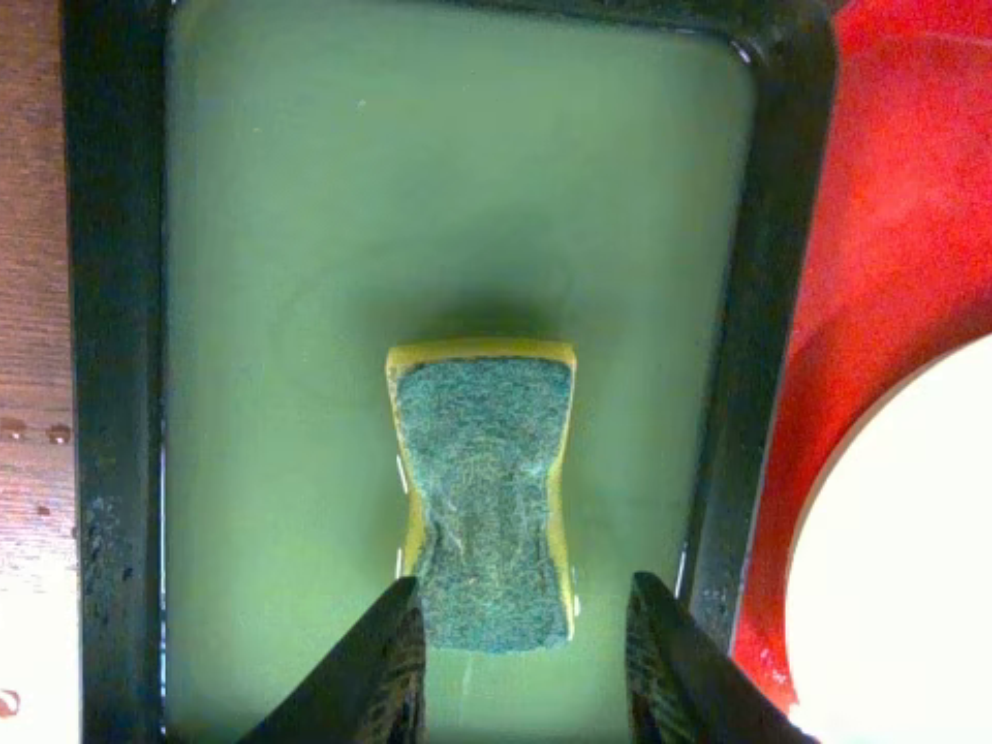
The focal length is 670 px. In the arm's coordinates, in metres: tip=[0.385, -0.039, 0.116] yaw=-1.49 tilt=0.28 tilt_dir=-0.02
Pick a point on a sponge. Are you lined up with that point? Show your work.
Sponge: at (480, 389)
Going straight down, the gripper lands at: (521, 428)
Error right in the picture ≈ -0.011 m
Error up in the picture ≈ 0.011 m
Picture right, in the arm's axes = (cos(yaw), sin(yaw)) = (cos(-1.49), sin(-1.49)) = (0.081, -0.997)
Picture up, in the arm's axes = (-sin(yaw), cos(yaw)) = (0.997, 0.081)
Move = error right × picture right + error up × picture up = -0.011 × (0.081, -0.997) + 0.011 × (0.997, 0.081) = (0.010, 0.012) m
New position = tip + move = (0.385, -0.039) + (0.010, 0.012) = (0.395, -0.027) m
Length of the move = √(0.010² + 0.012²) = 0.016 m
Lined up (within 0.02 m)? 0.016 < 0.02, so yes
